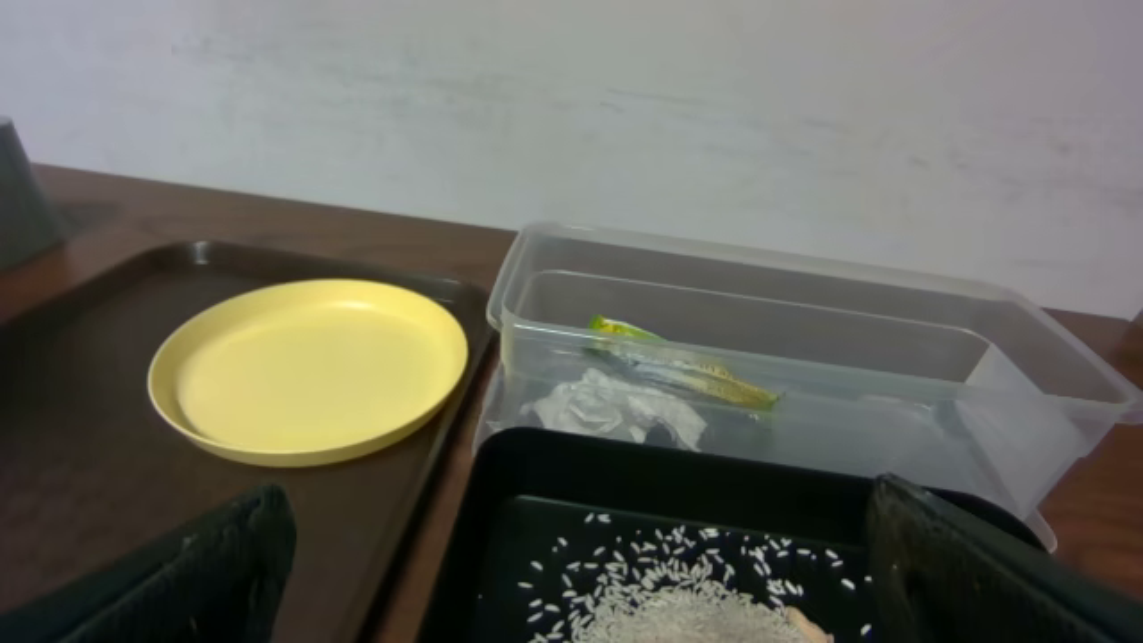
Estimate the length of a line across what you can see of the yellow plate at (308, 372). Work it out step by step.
Real span ~ 18.1 cm
Edges: (149, 373), (461, 373)
Span in the image = 461 - 149 = 312 px
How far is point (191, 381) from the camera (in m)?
0.35
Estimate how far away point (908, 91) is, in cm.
50.6
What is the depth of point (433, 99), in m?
0.56
